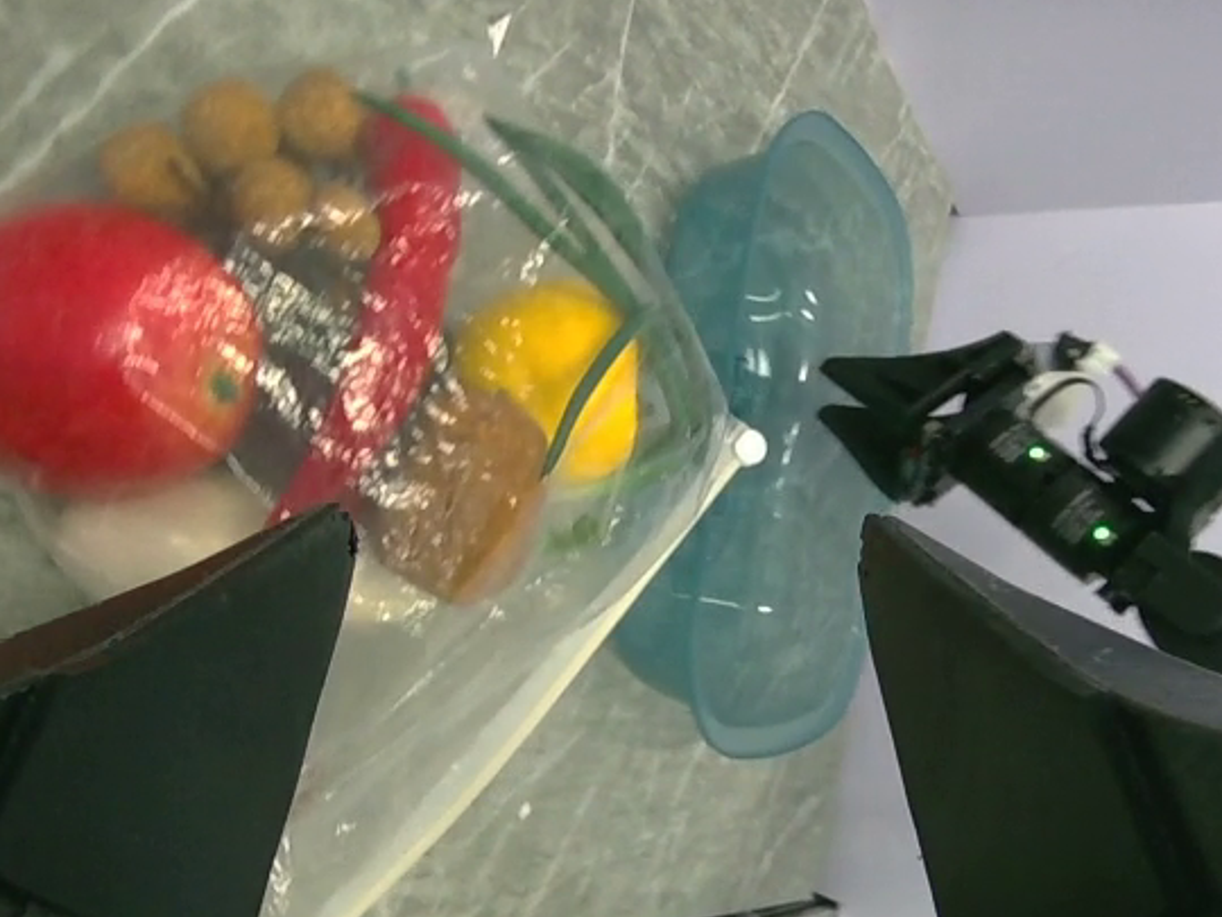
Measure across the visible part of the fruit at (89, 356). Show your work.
Physical size ~ 7.4 cm
Edges: (89, 204), (89, 492)
Apparent size = 492 - 204 = 288 px
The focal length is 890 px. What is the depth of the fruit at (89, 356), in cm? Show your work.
Depth = focal length * physical size / apparent size = 890 * 7.4 / 288 = 22.9 cm
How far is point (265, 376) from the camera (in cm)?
23.8
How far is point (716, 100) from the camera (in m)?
0.558
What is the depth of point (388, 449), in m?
0.258
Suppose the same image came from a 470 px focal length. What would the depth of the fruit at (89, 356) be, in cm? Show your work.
Depth = focal length * physical size / apparent size = 470 * 7.4 / 288 = 12.1 cm
